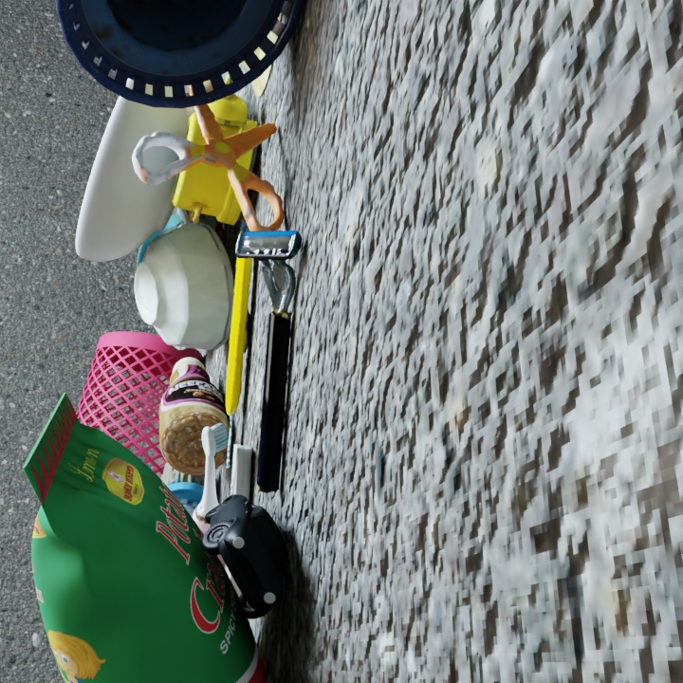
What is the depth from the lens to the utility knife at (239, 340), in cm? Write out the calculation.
Opposite edges: (245, 257), (234, 426)
True size across the view ~ 12.6 cm
Apparent size = sqrt((245 - 234)**2 + (426 - 257)**2) = 169 px
Focal length ~ 870 px
Distance = focal length * true size / apparent size = 870 * 12.6 / 169 = 64.9 cm
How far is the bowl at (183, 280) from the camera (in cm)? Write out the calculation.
Opposite edges: (184, 224), (184, 349)
True size across the view ~ 11.1 cm
Apparent size = 349 - 224 = 125 px
Distance = focal length * true size / apparent size = 870 * 11.1 / 125 = 77.3 cm
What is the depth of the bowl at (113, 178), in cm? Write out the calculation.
Opposite edges: (133, 101), (104, 261)
True size across the view ~ 14.2 cm
Apparent size = sqrt((133 - 104)**2 + (261 - 101)**2) = 163 px
Distance = focal length * true size / apparent size = 870 * 14.2 / 163 = 75.8 cm
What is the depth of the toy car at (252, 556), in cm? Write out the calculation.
Opposite edges: (222, 501), (277, 603)
True size across the view ~ 5.9 cm
Apparent size = sqrt((277 - 222)**2 + (603 - 501)**2) = 116 px
Distance = focal length * true size / apparent size = 870 * 5.9 / 116 = 44.2 cm
